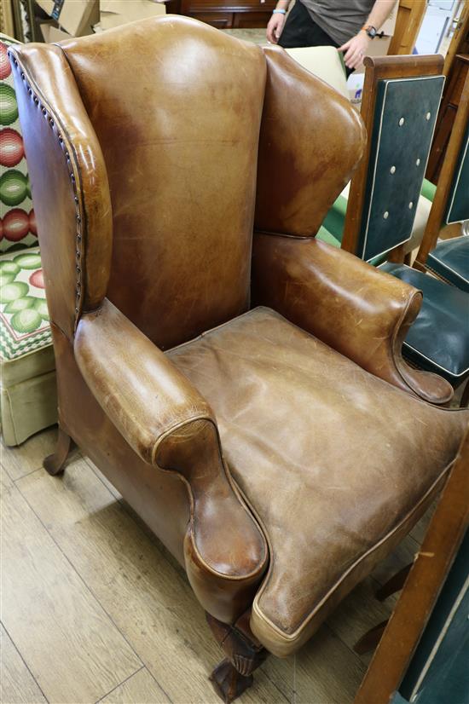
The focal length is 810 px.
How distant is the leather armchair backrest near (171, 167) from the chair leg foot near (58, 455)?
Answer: approx. 0.80 metres
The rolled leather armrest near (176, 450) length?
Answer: approx. 0.59 metres
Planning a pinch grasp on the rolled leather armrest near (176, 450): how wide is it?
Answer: approx. 0.13 metres
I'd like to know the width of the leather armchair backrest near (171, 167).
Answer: approx. 0.70 metres
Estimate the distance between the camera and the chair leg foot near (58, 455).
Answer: approx. 2.06 metres
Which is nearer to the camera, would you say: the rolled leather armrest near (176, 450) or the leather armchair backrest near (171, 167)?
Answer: the rolled leather armrest
